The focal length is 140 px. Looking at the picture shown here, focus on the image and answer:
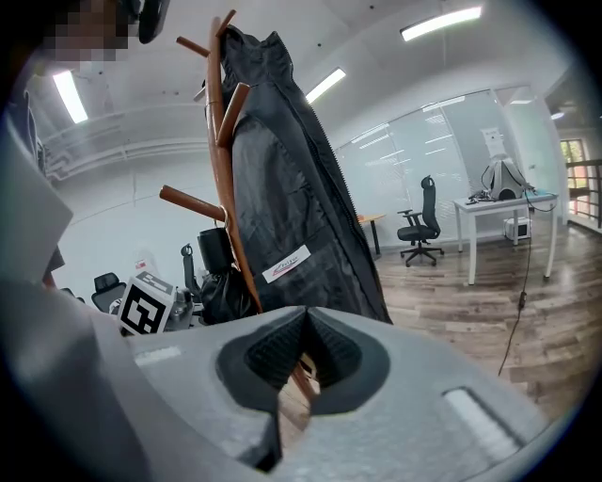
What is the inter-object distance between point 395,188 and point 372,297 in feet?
9.574

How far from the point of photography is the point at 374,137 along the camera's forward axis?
236.3 cm

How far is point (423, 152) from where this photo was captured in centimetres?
181.7

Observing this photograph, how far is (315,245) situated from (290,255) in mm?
31

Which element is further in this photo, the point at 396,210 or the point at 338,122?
the point at 338,122

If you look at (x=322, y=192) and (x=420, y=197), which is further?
(x=420, y=197)

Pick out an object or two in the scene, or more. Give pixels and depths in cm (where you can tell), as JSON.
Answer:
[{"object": "white desk", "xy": [483, 205]}, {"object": "chair", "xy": [418, 230], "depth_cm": 173.6}]

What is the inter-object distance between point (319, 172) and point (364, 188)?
122.60 inches

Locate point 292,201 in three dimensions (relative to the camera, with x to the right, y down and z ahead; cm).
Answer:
(-1.4, -4.1, 16.0)

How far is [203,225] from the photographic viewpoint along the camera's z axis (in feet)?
7.459

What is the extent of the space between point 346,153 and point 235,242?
11.488 feet

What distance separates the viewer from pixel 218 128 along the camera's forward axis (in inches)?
6.83

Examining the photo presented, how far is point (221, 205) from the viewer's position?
7.25 inches

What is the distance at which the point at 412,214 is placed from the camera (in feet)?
5.722

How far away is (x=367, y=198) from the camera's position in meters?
2.841

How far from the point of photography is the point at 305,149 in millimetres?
161

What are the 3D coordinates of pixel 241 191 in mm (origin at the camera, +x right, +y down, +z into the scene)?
(-82, -60, 172)

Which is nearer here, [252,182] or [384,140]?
[252,182]
